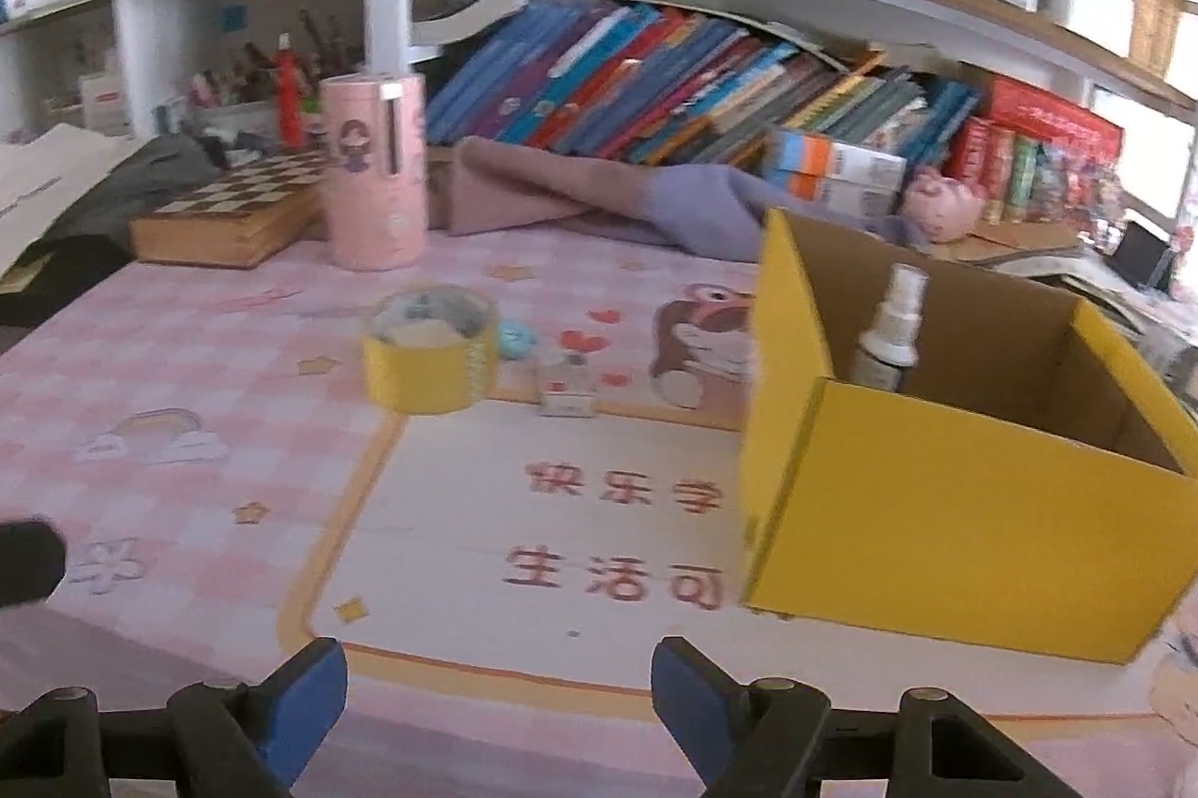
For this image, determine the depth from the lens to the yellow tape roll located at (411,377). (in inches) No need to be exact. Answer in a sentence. The yellow tape roll located at (411,377) appears at a camera distance of 15 in.
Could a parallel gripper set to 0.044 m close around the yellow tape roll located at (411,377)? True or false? False.
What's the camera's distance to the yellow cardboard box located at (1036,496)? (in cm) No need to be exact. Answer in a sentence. In camera coordinates, the yellow cardboard box located at (1036,496) has a depth of 22 cm.
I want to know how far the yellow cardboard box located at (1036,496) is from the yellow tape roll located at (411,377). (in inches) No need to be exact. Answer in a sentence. From the yellow cardboard box located at (1036,496) to the yellow tape roll located at (411,377) it is 13 in.
